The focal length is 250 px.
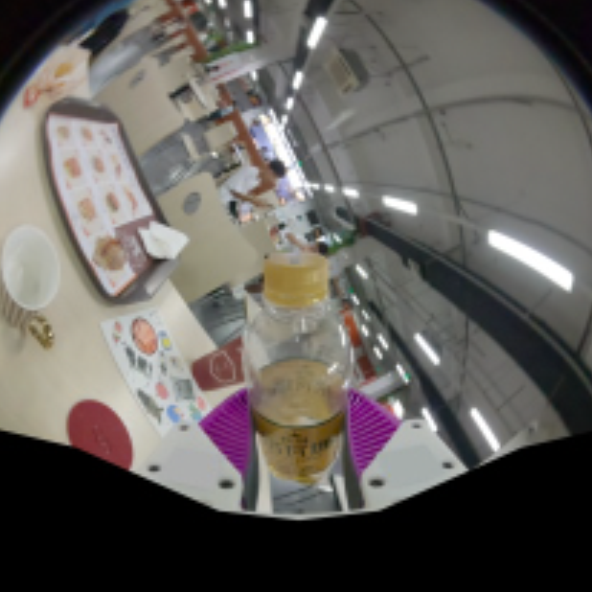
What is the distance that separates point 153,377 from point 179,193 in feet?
1.67

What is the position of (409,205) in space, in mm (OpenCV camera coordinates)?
(1727, -1377, 3376)

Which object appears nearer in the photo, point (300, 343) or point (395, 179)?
point (300, 343)

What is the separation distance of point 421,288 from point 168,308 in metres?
5.50

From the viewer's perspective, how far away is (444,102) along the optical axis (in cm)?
182.4

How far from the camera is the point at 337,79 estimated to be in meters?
3.00

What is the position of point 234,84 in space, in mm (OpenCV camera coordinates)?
(-1770, -5887, 4919)

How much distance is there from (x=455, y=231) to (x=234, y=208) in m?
3.24

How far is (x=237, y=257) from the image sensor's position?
0.76 m

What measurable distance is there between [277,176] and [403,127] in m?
2.41

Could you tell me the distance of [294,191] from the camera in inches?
287.60

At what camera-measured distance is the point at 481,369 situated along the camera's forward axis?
11.265ft

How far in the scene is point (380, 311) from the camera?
26.148ft

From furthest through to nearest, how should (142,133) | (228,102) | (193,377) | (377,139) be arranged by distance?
(228,102) > (377,139) > (142,133) > (193,377)

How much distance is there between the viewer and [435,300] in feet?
14.97

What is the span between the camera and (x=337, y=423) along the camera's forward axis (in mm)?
107

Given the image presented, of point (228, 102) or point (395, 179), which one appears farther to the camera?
point (228, 102)

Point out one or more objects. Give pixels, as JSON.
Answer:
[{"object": "white cup", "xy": [30, 268]}, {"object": "desk", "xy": [35, 375]}]
